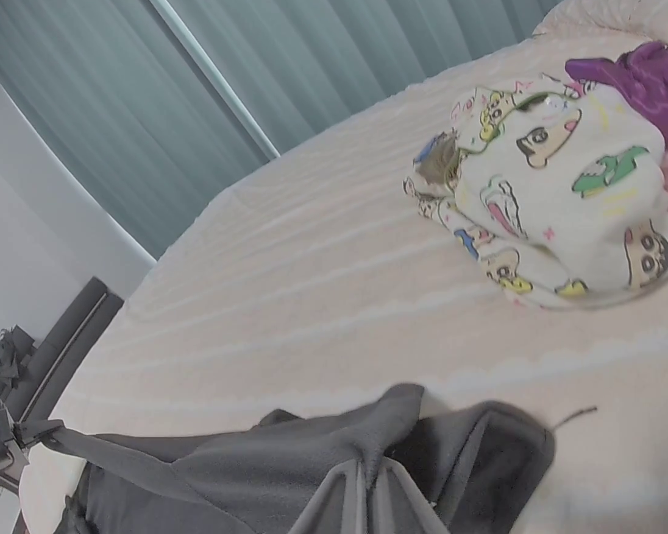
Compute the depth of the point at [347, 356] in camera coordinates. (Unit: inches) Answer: 9.9
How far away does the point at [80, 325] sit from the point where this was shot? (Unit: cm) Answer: 190.1
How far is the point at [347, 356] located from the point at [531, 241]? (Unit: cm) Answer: 16.4
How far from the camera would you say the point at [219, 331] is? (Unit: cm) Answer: 42.5
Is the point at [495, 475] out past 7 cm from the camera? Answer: yes
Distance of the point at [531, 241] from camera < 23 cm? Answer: yes
